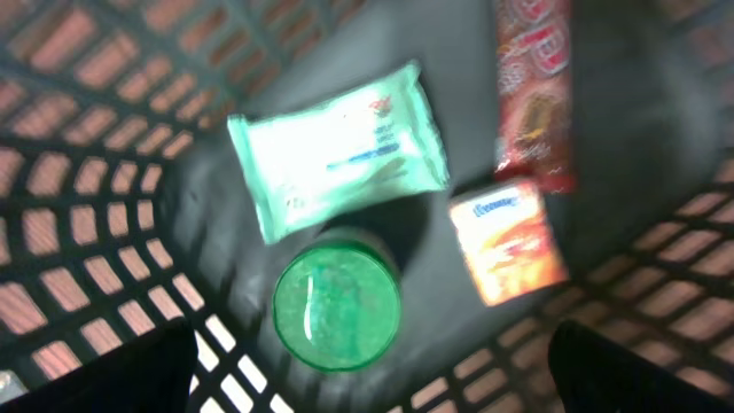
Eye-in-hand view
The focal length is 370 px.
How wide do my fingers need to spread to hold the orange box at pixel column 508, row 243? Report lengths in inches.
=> 2.2 in or so.
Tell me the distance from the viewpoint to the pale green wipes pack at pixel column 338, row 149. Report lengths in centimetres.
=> The pale green wipes pack at pixel column 338, row 149 sits about 23.8 cm away.
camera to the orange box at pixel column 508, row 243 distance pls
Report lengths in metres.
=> Depth: 0.234 m.
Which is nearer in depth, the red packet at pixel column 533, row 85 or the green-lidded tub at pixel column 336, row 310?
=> Closer: the green-lidded tub
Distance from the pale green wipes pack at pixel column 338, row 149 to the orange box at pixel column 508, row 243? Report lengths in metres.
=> Around 0.122 m, point to point.
